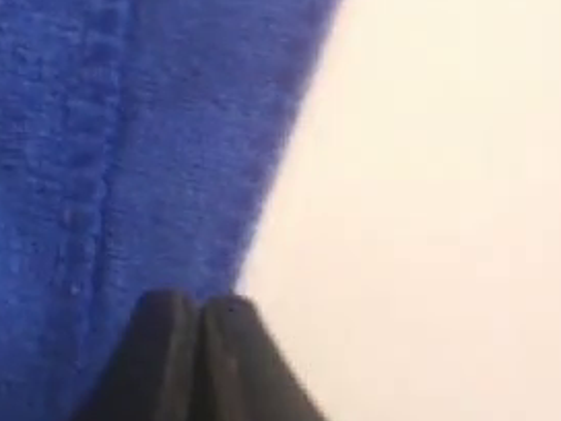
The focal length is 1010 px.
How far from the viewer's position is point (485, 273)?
150 mm

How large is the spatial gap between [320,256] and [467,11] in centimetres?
4.1

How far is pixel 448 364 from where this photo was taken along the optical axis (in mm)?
151

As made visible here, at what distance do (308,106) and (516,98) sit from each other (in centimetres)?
2.9

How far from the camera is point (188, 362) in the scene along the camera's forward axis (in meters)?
0.099

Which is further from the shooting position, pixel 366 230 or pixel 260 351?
pixel 366 230

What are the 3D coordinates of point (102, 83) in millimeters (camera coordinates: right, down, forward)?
(-25, -18, 142)

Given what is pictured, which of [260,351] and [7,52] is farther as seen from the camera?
[7,52]

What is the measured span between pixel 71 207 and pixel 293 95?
0.036 meters

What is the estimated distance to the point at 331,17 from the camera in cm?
14.7

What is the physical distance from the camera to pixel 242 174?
149 millimetres

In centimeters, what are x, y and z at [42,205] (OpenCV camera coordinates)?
(-3.4, -0.1, 14.5)

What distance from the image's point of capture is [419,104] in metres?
0.146

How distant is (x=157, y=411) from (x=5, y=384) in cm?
6.5

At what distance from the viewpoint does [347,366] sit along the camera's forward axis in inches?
5.95

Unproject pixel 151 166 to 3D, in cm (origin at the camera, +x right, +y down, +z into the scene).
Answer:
(-1.9, -0.6, 14.6)

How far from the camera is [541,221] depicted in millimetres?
149

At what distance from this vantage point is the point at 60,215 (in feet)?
0.476

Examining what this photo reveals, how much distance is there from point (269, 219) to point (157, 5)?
3.5 cm

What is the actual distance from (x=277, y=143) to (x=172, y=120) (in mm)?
16
